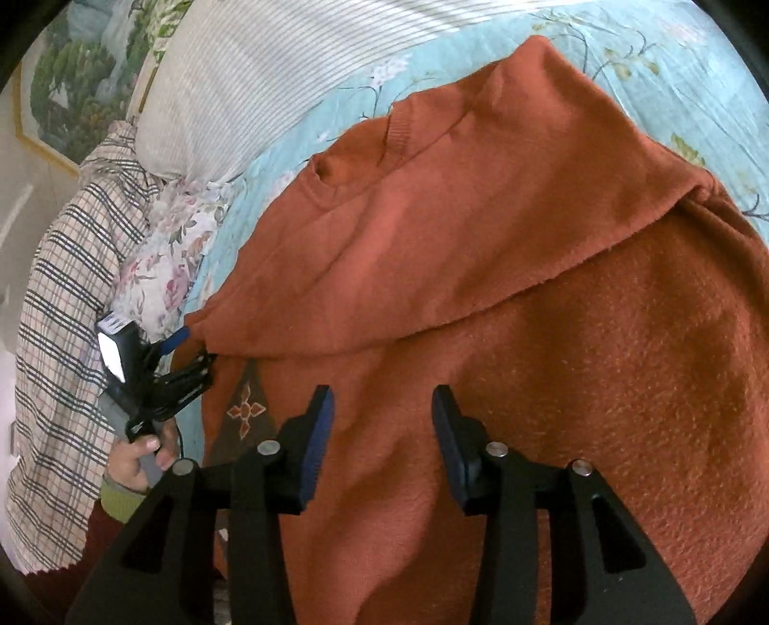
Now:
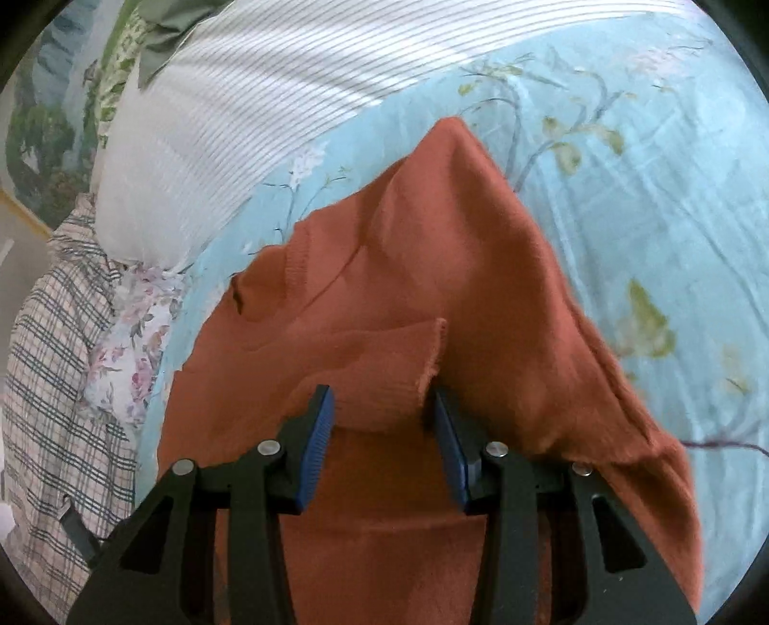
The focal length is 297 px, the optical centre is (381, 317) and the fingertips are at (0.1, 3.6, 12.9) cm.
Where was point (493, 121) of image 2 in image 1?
[567, 46]
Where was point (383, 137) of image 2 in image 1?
[467, 52]
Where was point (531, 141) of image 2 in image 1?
[597, 59]
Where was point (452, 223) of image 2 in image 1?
[551, 94]
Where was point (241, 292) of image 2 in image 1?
[327, 163]
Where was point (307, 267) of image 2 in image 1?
[411, 129]
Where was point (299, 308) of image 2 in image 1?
[400, 162]
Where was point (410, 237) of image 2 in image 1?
[517, 102]
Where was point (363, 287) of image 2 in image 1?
[471, 139]
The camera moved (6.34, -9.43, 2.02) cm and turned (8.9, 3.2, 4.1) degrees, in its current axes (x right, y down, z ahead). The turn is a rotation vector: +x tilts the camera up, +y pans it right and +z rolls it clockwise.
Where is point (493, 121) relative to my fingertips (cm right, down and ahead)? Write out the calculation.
Same point in image 1: (567, 46)
Lens distortion: too large to triangulate
Estimated depth ≈ 16.9 cm
Right of the camera ≈ 8.1 cm
Down from the camera ≈ -14.2 cm
From the fingertips = (right, down, depth) - fingertips = (8.1, -14.2, 16.9) - (0.1, 3.6, 12.9) = (8.0, -17.8, 4.0) cm
Between the fingers? no
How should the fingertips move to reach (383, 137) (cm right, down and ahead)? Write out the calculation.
Same point in image 1: (467, 52)
Lens distortion: too large to triangulate
Estimated depth ≈ 26.2 cm
Right of the camera ≈ 0.2 cm
Down from the camera ≈ -18.3 cm
From the fingertips = (right, down, depth) - fingertips = (0.2, -18.3, 26.2) - (0.1, 3.6, 12.9) = (0.1, -21.9, 13.3) cm
Between the fingers? no
